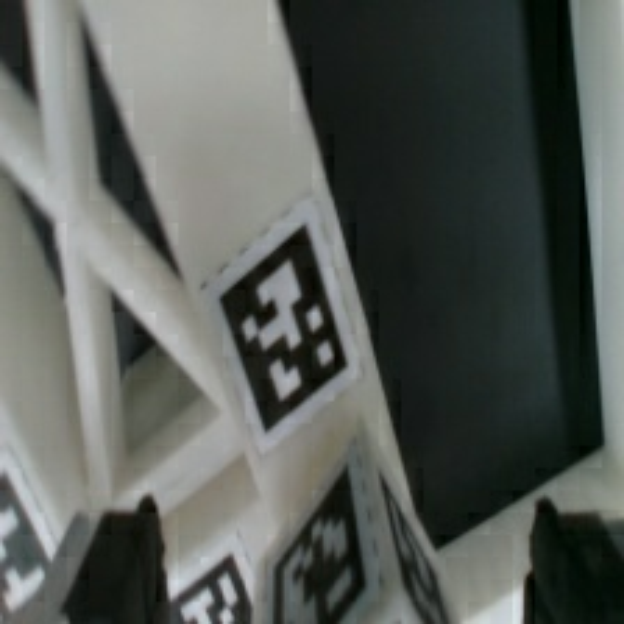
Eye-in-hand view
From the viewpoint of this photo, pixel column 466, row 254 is 7.8 in away.
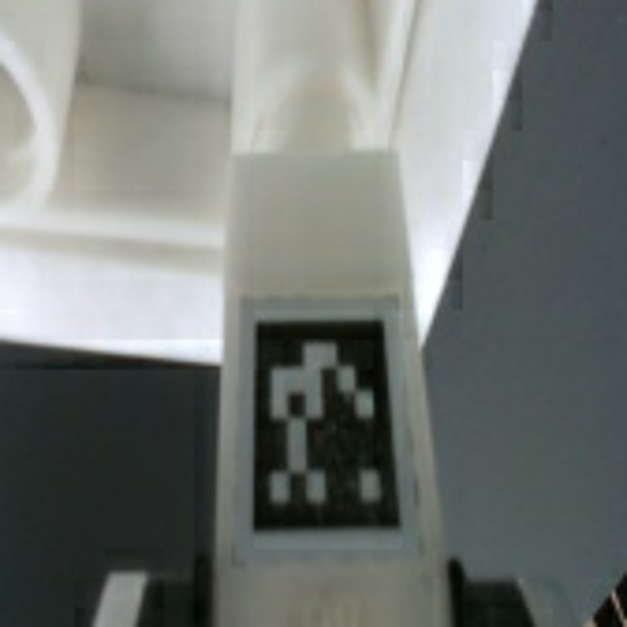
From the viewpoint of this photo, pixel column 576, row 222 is 7.2 in away.
